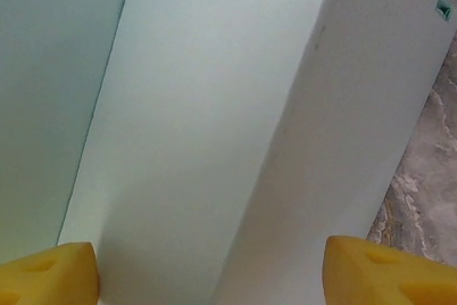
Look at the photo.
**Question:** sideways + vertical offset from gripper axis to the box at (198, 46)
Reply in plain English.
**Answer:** 0.002 m left and 0.045 m up, roughly.

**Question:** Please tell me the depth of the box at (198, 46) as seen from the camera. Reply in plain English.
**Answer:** That's 0.082 m.

